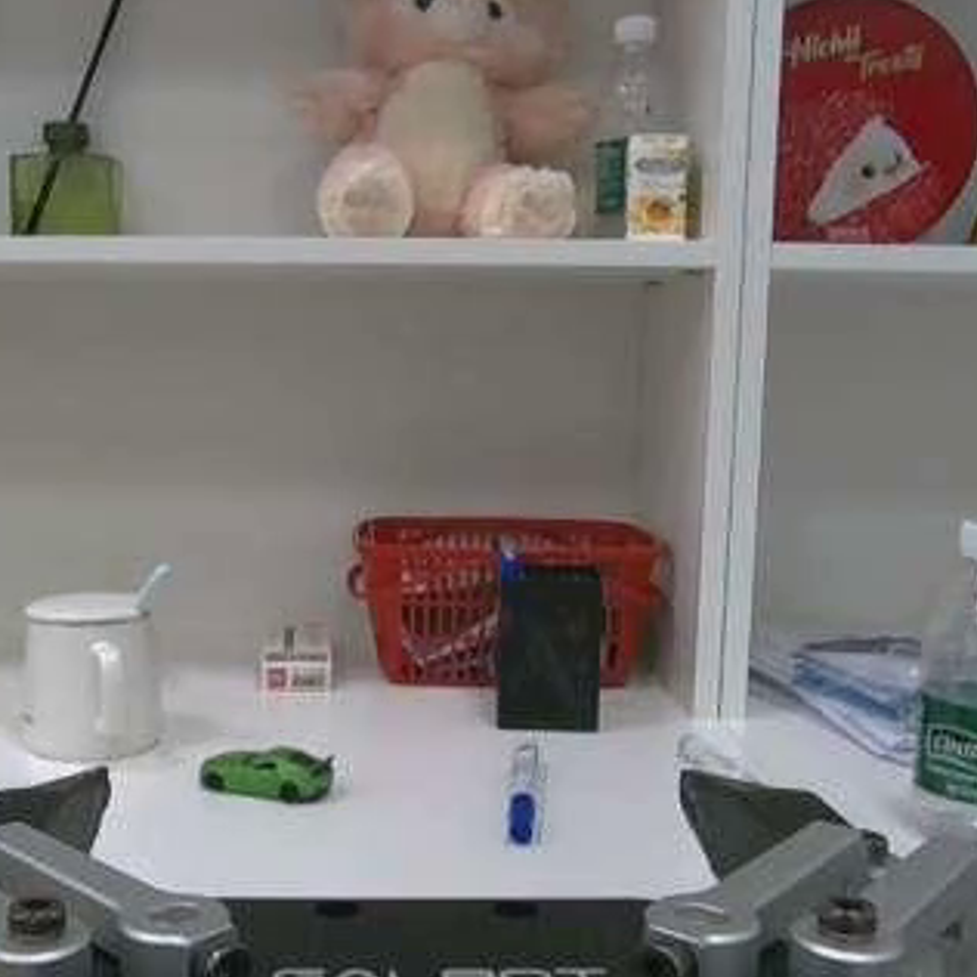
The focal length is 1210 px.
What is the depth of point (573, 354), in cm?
101.6
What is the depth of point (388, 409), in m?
1.029
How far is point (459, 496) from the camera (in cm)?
103.7
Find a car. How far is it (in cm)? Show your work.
Pixel: (267, 774)
Edges: (199, 774), (335, 774)
Apparent size = 335 - 199 = 136 px
True size ≈ 7.8 cm
Distance from the camera = focal length · true size / apparent size = 1210 · 7.8 / 136 = 69.4 cm
